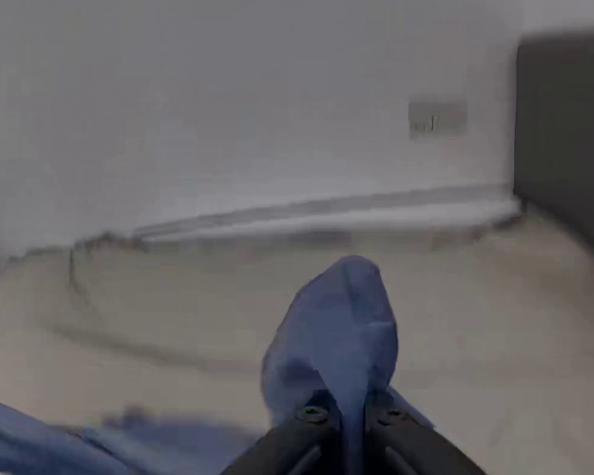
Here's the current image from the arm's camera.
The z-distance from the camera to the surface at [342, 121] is 938 millimetres.
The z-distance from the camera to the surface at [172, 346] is 505 millimetres.
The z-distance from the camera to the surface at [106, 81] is 890 millimetres.
